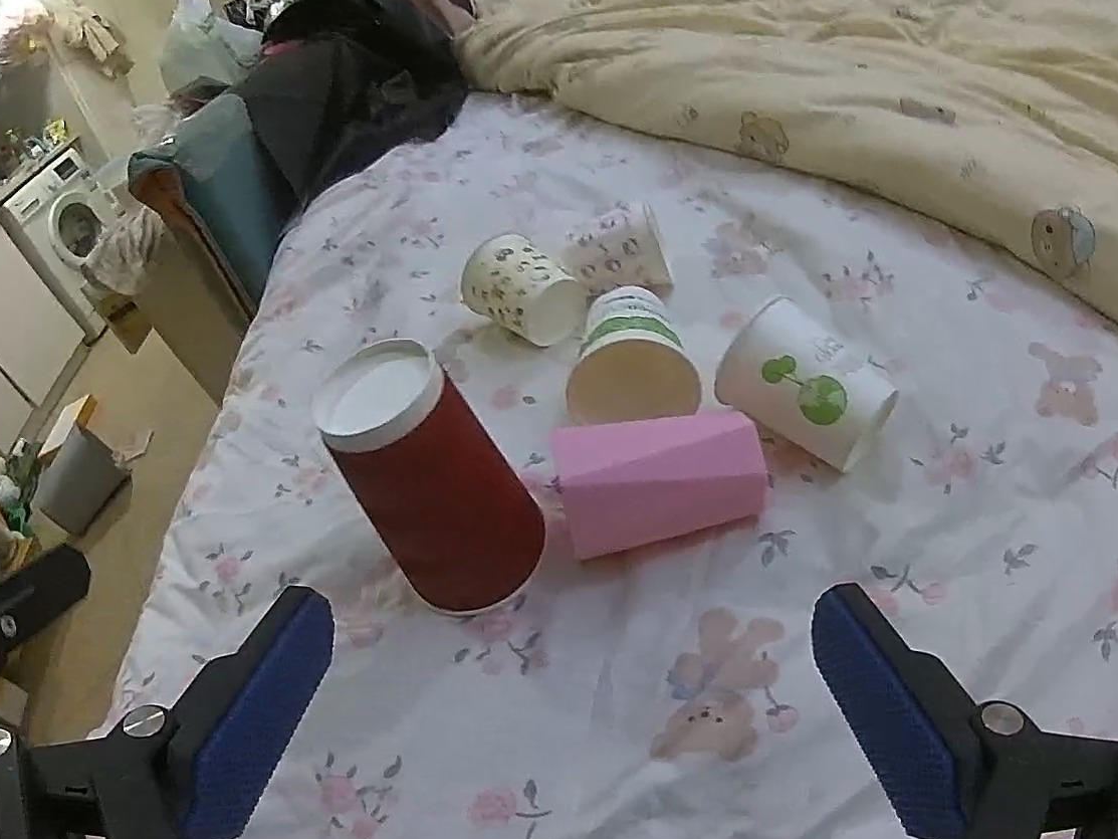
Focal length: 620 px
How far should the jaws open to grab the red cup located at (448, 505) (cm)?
7 cm

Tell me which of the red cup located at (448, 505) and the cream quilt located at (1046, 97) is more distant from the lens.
the cream quilt

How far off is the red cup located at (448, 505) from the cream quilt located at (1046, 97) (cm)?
61 cm

